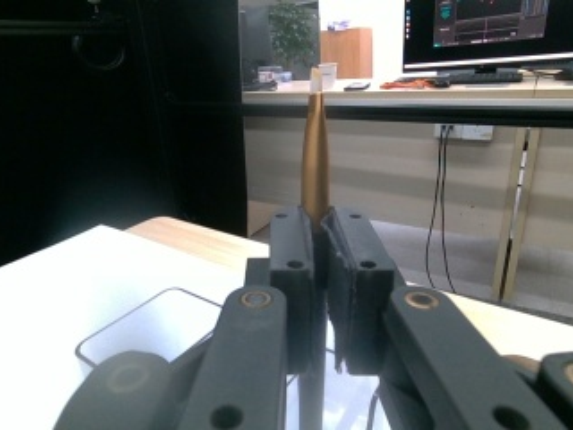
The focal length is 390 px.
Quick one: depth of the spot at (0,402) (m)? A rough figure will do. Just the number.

0.3

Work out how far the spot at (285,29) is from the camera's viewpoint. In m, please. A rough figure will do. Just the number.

3.3

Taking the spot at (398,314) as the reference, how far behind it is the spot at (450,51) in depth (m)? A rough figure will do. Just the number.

1.4

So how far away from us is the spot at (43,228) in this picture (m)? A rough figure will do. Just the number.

1.2

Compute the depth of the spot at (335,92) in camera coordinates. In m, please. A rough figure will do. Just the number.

1.4

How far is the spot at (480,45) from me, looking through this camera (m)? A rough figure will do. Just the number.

1.4

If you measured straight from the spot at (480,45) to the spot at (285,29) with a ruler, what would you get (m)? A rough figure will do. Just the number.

2.2

